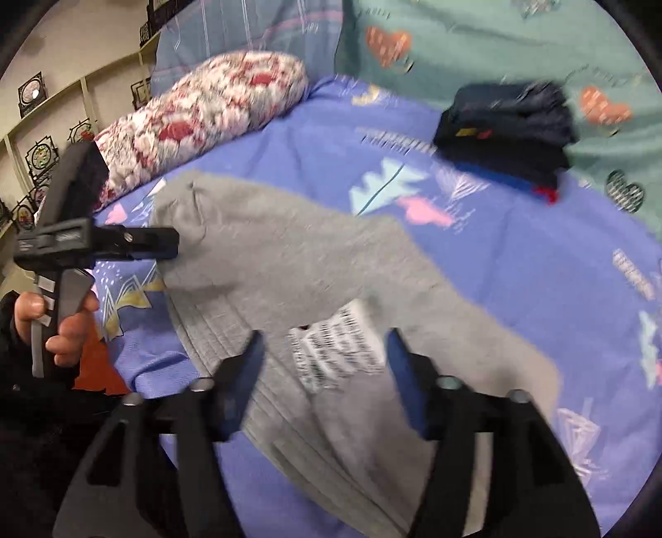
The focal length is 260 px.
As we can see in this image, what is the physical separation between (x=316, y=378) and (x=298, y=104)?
2.450ft

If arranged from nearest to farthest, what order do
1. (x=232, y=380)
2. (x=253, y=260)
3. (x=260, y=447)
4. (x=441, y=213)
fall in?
1. (x=232, y=380)
2. (x=260, y=447)
3. (x=253, y=260)
4. (x=441, y=213)

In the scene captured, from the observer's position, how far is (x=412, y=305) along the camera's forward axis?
0.705 feet

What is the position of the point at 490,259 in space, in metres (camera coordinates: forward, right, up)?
(0.274, 0.205, 0.014)

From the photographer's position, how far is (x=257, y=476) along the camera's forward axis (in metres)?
0.124

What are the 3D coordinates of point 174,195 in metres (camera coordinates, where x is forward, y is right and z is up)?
(0.295, -0.211, 0.104)

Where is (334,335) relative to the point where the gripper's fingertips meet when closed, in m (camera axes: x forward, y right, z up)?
(0.070, 0.005, -0.015)

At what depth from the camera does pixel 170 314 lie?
20.9 cm

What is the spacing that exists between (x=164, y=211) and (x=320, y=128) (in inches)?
15.47

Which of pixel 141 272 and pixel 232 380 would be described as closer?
pixel 232 380

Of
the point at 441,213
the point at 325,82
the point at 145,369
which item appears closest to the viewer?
the point at 145,369

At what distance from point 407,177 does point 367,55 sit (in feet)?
1.669

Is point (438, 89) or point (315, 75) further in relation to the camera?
point (315, 75)

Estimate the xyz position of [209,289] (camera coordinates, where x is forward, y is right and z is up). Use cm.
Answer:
(22.4, -11.2, -1.8)

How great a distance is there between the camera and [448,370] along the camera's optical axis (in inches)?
6.76

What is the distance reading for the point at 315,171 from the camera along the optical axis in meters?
0.416

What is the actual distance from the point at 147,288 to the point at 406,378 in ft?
0.941

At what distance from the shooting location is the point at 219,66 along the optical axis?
571mm

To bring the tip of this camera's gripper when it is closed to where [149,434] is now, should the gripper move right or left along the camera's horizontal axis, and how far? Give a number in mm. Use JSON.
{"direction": "left", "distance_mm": 55}

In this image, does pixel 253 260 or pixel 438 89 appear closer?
pixel 253 260

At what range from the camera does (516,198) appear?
0.341 meters

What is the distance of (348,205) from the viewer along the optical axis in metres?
0.352

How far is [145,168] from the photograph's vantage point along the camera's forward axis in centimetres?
41.9

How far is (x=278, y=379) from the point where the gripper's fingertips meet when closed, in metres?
0.068

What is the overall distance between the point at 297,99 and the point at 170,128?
0.382 metres

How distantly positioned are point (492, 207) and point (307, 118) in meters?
0.489

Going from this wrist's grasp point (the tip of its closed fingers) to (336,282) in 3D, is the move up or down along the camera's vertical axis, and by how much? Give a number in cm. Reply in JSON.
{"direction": "up", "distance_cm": 2.5}
